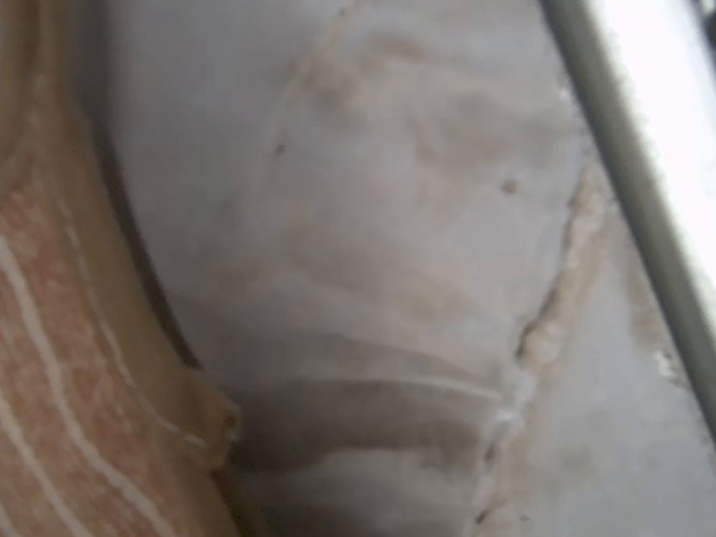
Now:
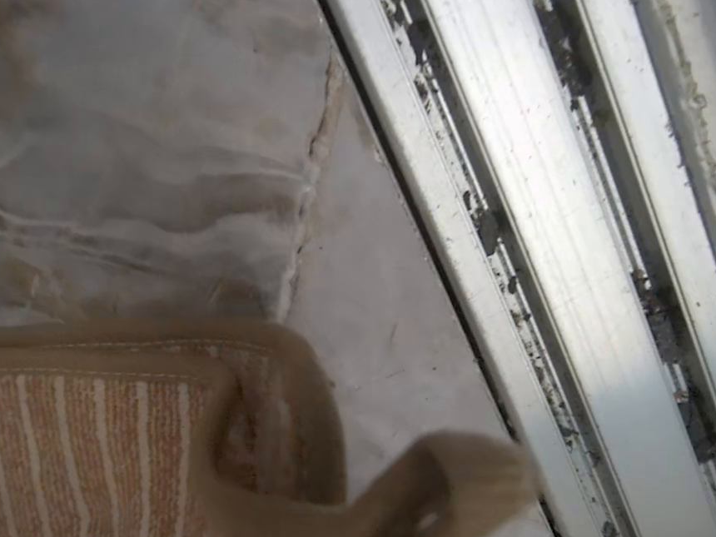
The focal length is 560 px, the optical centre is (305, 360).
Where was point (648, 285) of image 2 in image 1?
out of view
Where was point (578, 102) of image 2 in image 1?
out of view
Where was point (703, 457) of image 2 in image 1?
out of view
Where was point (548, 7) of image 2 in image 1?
out of view
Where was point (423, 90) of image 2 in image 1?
out of view
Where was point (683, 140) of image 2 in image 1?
out of view
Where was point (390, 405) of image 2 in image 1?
out of view
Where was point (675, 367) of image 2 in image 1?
out of view
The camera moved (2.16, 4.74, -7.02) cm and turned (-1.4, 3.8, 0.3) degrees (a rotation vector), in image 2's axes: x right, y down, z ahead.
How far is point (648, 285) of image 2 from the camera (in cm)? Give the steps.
Match in image 1: out of view, so can't triangulate
Depth ≈ 14.3 cm
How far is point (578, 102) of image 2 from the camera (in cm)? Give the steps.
Match in image 1: out of view, so can't triangulate
Depth ≈ 13.3 cm
